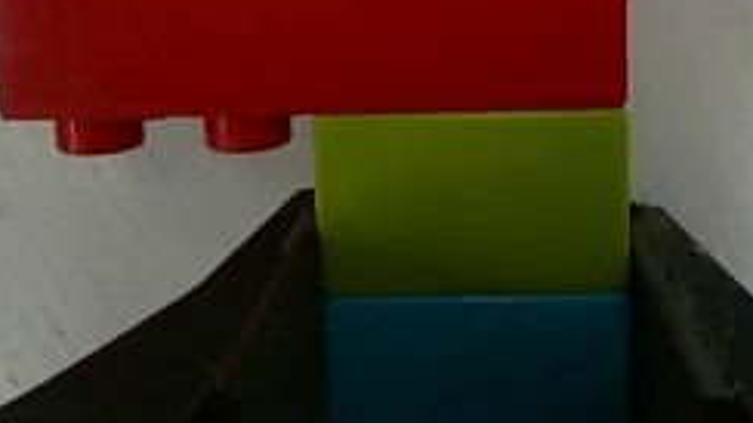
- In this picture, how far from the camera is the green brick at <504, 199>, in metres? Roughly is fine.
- 0.12 m
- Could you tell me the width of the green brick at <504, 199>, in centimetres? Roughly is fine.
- 2 cm
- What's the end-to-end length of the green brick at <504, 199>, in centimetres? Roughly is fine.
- 3 cm
